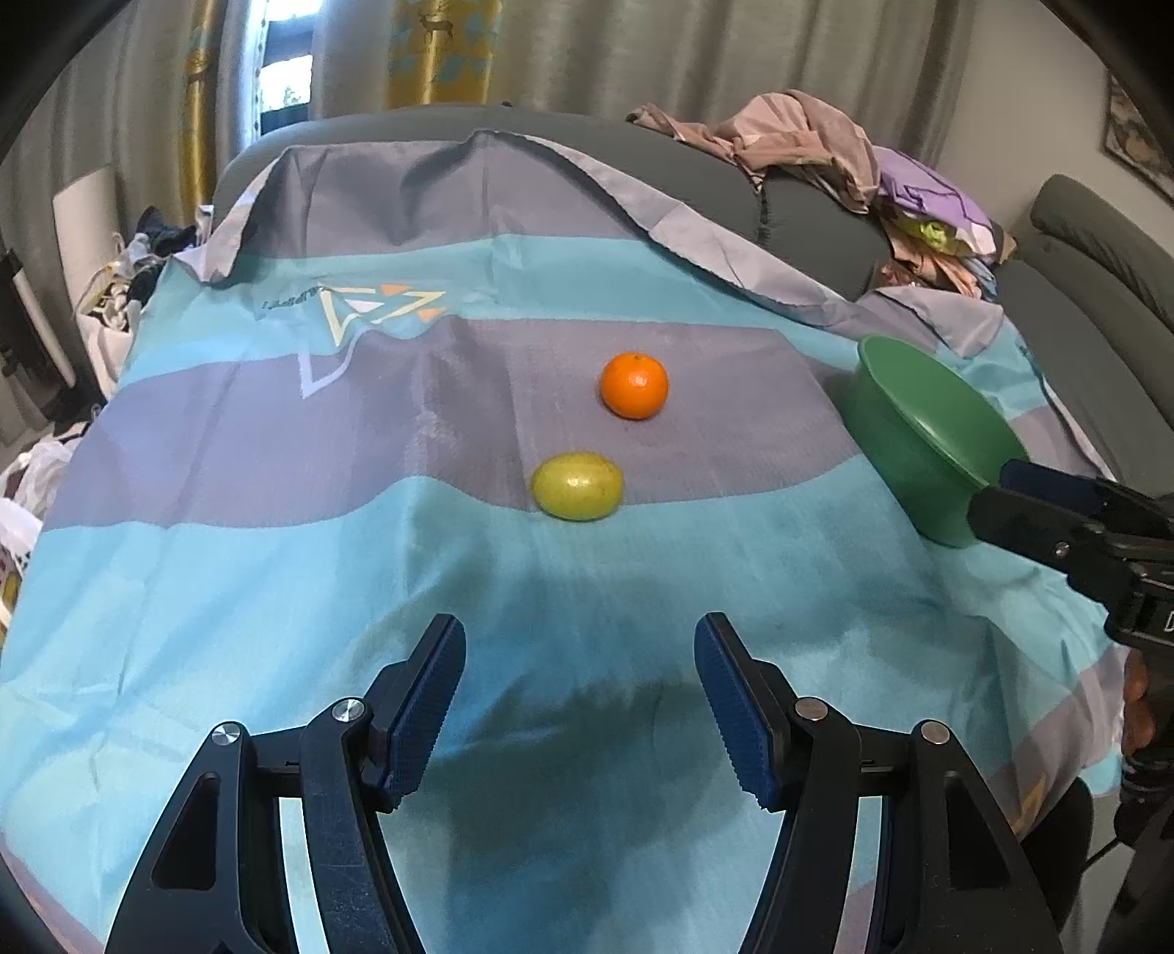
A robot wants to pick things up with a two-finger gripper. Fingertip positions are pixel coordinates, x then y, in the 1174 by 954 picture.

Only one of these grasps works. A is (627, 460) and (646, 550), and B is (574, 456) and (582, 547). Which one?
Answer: B

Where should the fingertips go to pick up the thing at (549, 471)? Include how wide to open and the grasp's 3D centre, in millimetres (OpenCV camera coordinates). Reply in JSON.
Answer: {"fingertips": [[510, 470], [641, 525]], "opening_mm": 74, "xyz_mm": [-6, -3, 232]}

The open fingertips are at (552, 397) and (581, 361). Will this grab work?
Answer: No

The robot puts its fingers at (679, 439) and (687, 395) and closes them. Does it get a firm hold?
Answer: No

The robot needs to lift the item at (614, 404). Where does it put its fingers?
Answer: [[566, 384], [689, 404]]

